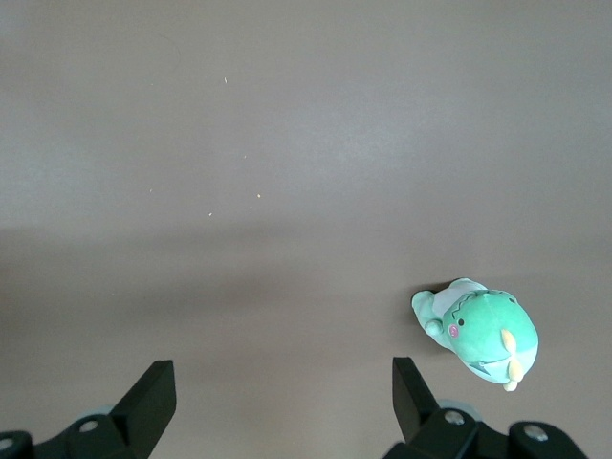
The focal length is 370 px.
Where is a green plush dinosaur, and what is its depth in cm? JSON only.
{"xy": [479, 322], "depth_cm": 43.6}
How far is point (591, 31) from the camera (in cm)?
54.5
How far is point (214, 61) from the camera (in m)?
0.54
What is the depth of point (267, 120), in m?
0.56
